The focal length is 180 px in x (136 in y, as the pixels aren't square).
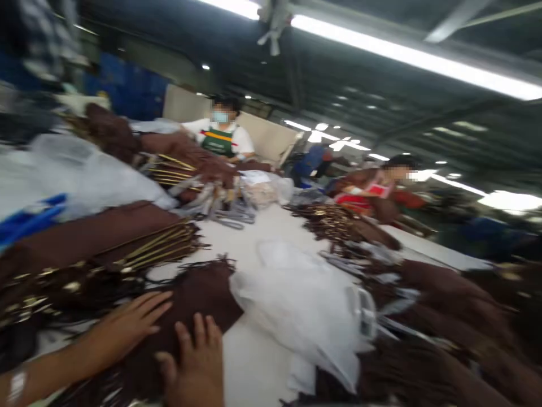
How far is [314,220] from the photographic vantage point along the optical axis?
1120 mm

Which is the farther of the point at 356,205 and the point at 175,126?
the point at 356,205

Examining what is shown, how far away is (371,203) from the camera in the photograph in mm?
1740

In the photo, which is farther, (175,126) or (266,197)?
(175,126)

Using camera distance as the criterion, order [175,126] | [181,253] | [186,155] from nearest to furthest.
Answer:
1. [181,253]
2. [186,155]
3. [175,126]

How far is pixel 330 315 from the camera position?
43.7cm

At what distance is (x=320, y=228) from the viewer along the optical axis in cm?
106.8

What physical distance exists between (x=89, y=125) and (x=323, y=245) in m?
1.314

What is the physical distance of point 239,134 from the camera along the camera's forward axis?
1606 millimetres

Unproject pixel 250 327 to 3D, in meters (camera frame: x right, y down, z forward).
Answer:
(-0.049, 0.382, 0.398)

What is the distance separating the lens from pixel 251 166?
4.427 ft

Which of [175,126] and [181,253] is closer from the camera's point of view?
[181,253]

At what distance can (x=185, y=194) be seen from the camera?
68.8 centimetres

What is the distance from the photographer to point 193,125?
1512 mm

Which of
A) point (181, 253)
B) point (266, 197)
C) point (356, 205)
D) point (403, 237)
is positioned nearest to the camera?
point (181, 253)

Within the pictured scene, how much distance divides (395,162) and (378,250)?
1.210m

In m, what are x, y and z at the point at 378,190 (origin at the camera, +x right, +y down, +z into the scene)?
(0.910, -0.147, 1.667)

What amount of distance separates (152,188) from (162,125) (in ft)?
3.464

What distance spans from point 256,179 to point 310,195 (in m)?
0.534

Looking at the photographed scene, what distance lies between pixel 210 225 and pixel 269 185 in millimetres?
460

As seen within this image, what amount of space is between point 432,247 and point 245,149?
1915mm

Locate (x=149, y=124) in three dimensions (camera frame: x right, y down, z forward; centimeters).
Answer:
(-89.4, -76.7, 120.0)

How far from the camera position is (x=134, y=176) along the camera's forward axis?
0.528 metres
